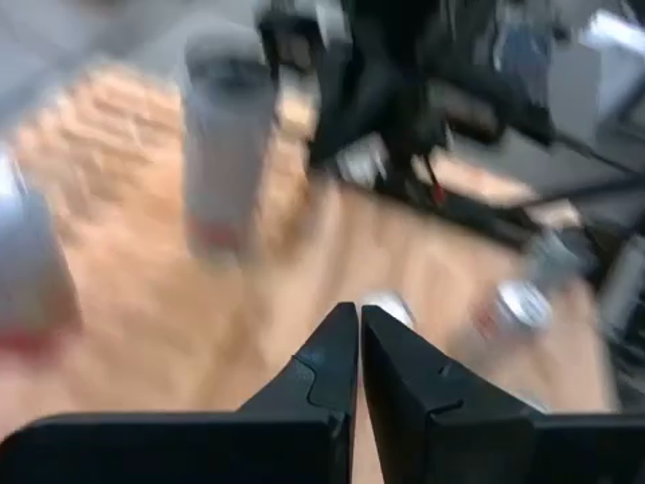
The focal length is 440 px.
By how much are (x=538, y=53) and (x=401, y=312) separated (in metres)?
0.897

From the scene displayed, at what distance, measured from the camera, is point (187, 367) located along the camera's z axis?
29.0 cm

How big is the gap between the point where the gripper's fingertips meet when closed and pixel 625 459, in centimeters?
7.6

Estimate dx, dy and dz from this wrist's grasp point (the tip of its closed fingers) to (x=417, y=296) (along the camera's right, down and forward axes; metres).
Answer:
(0.120, 0.054, 0.486)

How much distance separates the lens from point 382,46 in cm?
27.3

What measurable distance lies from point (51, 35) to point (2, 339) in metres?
2.564

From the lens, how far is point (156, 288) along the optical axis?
12.65 inches

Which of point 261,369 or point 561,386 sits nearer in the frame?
point 261,369

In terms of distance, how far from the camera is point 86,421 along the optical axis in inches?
1.34

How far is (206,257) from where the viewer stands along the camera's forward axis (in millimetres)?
348

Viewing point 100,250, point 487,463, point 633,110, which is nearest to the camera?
point 487,463

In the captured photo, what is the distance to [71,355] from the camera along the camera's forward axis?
27.6cm

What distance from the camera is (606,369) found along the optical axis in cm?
59.4

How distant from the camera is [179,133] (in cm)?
43.7

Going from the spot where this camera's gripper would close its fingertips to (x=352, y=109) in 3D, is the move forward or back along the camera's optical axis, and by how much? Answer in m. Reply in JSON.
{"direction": "forward", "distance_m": 0.162}

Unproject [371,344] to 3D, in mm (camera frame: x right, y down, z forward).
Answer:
(10, 20, 86)

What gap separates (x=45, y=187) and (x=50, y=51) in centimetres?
226.1

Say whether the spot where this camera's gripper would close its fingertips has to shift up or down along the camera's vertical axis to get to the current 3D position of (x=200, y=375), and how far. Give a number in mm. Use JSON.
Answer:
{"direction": "down", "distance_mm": 69}

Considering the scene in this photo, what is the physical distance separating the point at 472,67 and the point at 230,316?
0.231 metres

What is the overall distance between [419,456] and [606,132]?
142.05 inches

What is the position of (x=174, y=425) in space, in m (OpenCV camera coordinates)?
(-0.012, 0.014, 0.034)

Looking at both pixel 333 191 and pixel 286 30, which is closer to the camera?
pixel 286 30

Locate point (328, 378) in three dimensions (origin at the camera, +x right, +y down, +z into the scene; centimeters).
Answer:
(0.1, 2.1, 6.7)

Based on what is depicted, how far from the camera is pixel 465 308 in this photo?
604mm

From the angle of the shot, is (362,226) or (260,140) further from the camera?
(362,226)

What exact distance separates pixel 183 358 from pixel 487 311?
33.3 cm

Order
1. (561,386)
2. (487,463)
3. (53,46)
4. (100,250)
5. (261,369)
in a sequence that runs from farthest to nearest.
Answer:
(53,46)
(561,386)
(261,369)
(100,250)
(487,463)
